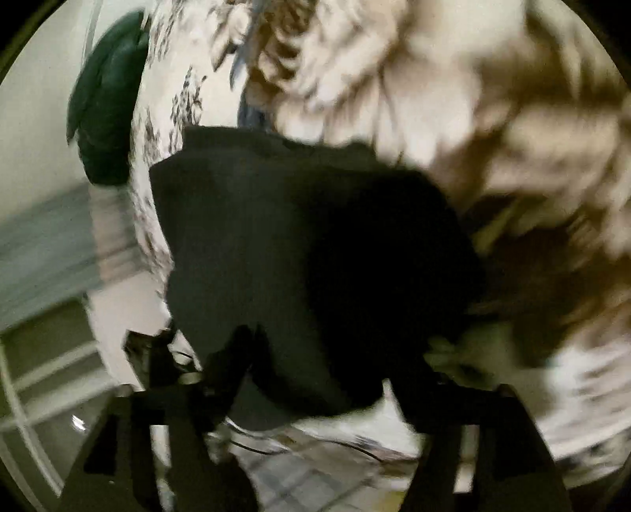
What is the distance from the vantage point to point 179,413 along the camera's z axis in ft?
0.18

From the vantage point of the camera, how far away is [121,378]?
88.7 centimetres

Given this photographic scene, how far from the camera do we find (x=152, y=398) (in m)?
0.06

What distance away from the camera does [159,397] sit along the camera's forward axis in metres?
0.06

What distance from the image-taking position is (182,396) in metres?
0.06

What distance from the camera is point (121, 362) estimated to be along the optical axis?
0.92m

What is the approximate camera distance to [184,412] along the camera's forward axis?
5.5 centimetres
